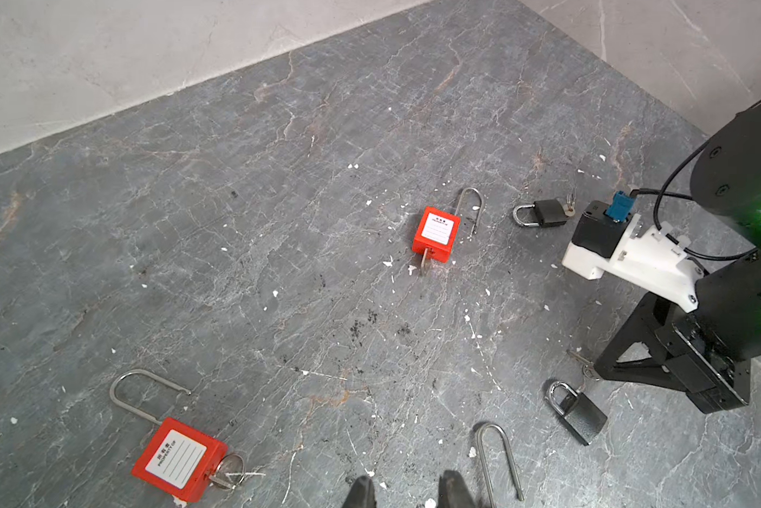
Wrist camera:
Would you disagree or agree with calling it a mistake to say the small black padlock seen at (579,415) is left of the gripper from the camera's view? agree
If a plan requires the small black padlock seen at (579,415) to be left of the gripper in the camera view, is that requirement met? no
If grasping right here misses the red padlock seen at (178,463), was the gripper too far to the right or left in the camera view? right
